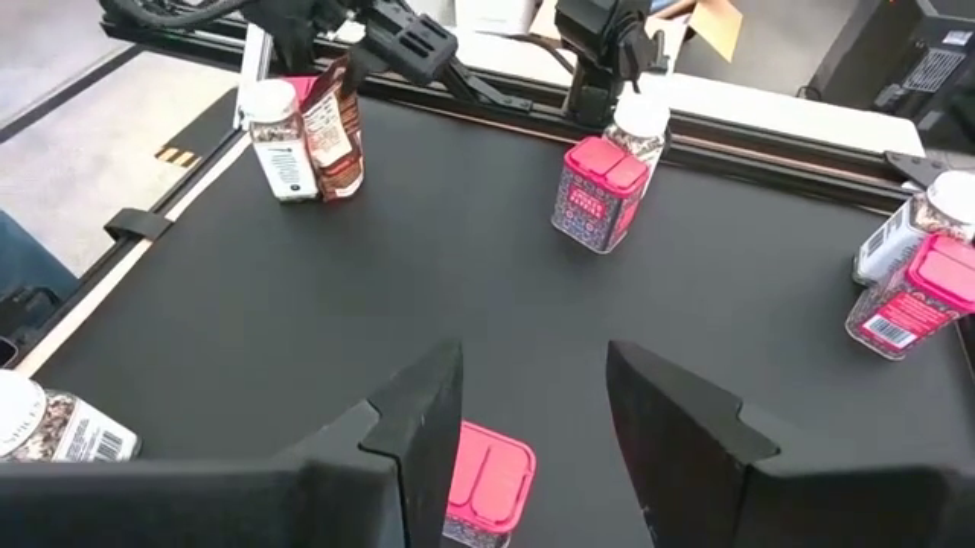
<question>Is the jar at (922, 297) found on the right side of the jaws from the camera's view? Reply YES or NO.</question>
<answer>YES.</answer>
<question>Estimate how much forward motion is left before the fingertips draw even with the jar at (922, 297). Reply in plain English.</question>
<answer>Looks like 239 mm.</answer>
